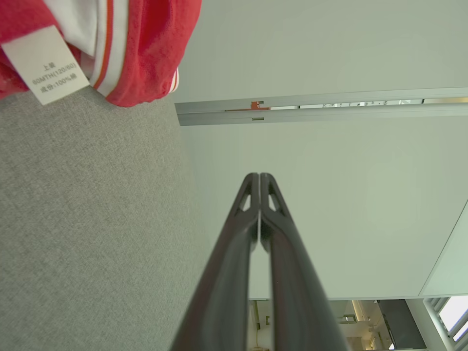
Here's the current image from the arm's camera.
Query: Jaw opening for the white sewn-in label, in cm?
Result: 2.7 cm.
